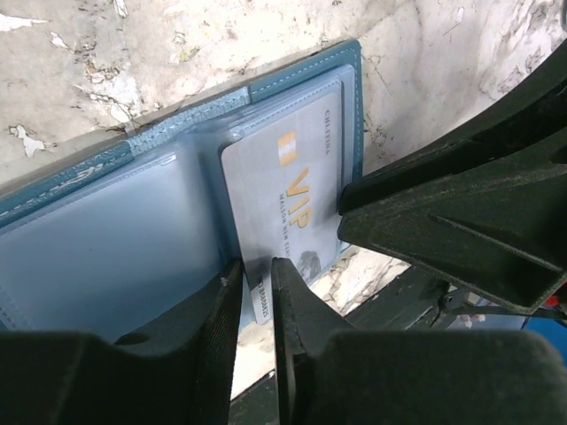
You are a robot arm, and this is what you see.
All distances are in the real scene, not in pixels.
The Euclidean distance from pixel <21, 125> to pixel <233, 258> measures 3.1 inches.
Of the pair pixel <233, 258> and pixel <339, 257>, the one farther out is pixel <339, 257>.
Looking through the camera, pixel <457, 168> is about 6.3 inches away.
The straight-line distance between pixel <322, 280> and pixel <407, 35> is 5.0 inches.
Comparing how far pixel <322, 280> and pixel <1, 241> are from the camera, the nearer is pixel <1, 241>.
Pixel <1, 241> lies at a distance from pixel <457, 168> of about 6.2 inches.
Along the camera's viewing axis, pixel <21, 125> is 3.6 inches out.
